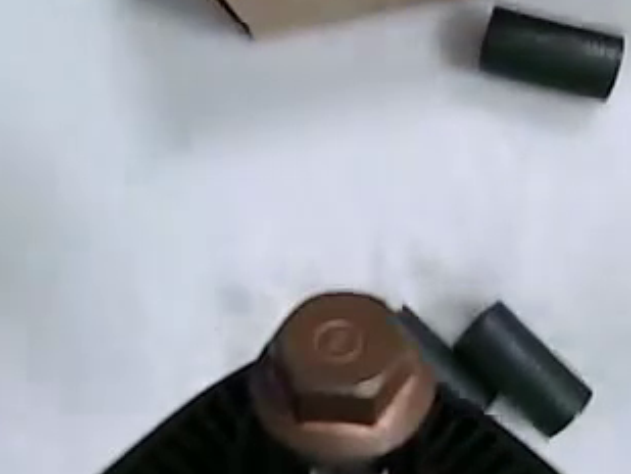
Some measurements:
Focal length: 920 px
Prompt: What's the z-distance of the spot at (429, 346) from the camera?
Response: Estimated at 23.8 cm.

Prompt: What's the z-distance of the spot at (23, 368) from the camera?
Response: Estimated at 26.2 cm.

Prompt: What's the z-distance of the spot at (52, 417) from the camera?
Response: Estimated at 26.1 cm.

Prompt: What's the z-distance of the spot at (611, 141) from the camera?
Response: Estimated at 24.4 cm.

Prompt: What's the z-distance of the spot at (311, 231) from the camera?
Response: Estimated at 25.3 cm.

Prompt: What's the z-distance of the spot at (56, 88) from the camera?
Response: Estimated at 26.3 cm.

